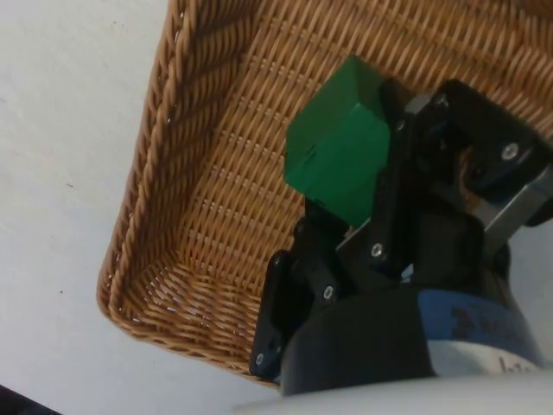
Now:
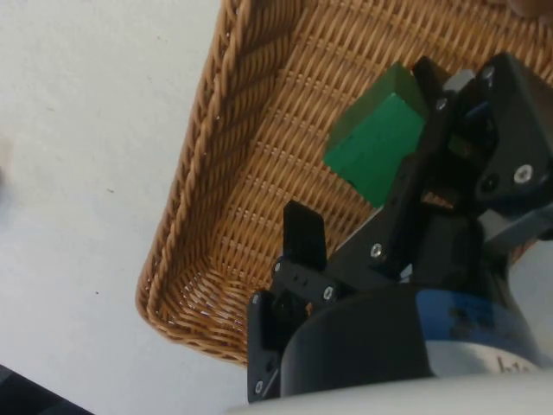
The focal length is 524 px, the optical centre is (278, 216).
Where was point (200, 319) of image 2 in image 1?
[166, 316]
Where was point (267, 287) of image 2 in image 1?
[238, 280]
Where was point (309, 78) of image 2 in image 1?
[274, 63]
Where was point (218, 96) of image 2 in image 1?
[173, 82]
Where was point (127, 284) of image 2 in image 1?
[93, 280]
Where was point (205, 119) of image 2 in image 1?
[160, 106]
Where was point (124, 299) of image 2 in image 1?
[91, 295]
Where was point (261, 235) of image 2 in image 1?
[229, 228]
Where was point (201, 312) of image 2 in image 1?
[168, 308]
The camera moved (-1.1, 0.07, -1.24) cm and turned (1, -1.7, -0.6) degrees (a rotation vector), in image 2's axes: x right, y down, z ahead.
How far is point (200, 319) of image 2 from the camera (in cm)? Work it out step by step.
Same point in image 1: (166, 316)
Lens distortion: small
Corrected for the turn = (166, 316) rotated by (-1, 1.7, 0.6) degrees = (181, 324)
Shift in x = 181 − 200 = -19 px
Pixels from centre = 181 − 278 = -97 px
Depth = (focal length × move right − pixels from centre × move ahead) / shift = (524 × (-1.1) − (-97) × (-1.24)) / (-19) = (-576.4 − 120.28) / (-19) = -696.68 / (-19) = 36.7 cm
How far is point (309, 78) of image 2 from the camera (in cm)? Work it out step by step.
Same point in image 1: (274, 63)
Lens distortion: small
Corrected for the turn = (274, 63) rotated by (-1, 1.7, 0.6) degrees = (291, 73)
Shift in x = 291 − 309 = -18 px
Pixels from centre = 291 − 278 = 13 px
Depth = (focal length × move right − pixels from centre × move ahead) / shift = (524 × (-1.1) − 13 × (-1.24)) / (-18) = (-576.4 − (-16.12)) / (-18) = -560.28 / (-18) = 31.1 cm
